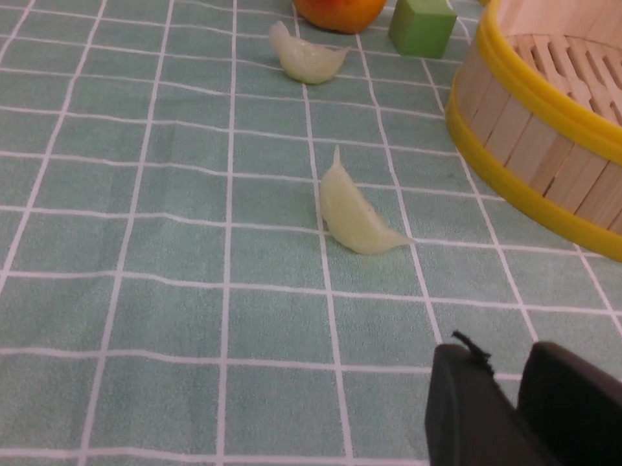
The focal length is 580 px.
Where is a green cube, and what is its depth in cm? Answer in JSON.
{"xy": [422, 23], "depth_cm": 43.0}
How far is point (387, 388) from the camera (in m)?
0.240
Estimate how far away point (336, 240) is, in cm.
29.6
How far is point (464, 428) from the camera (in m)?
0.088
